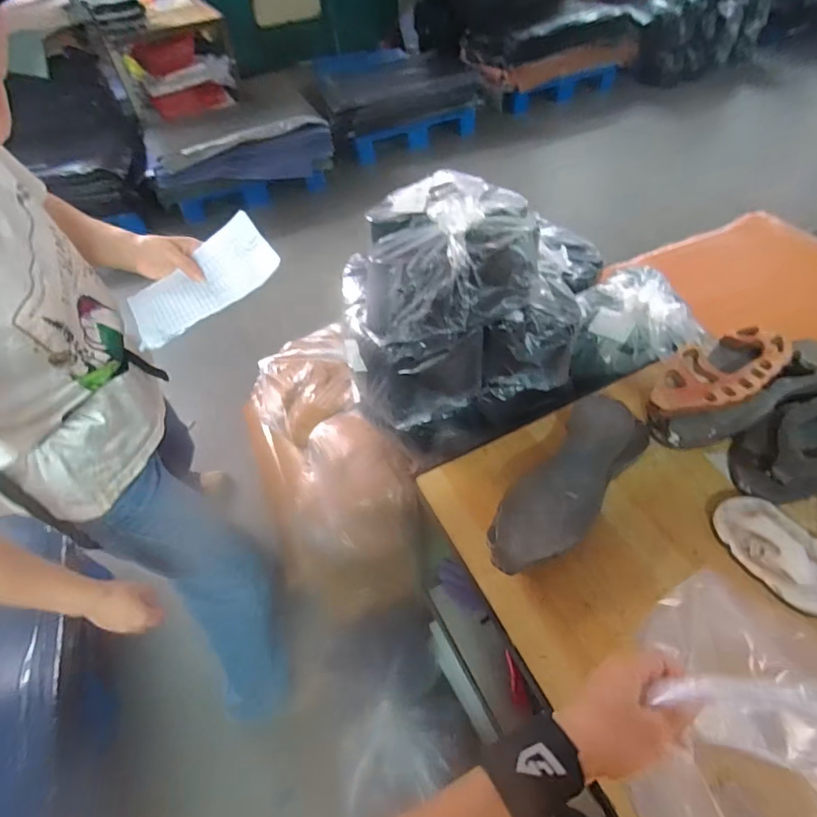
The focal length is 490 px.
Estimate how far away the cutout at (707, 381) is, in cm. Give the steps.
Endpoints: (649, 397), (793, 348)
True size ≈ 21.4 cm
Size in the image = √((793 - 649)² + (397 - 348)²) = 152 px
Depth = focal length × true size / size in the image = 490 × 21.4 / 152 = 69.0 cm
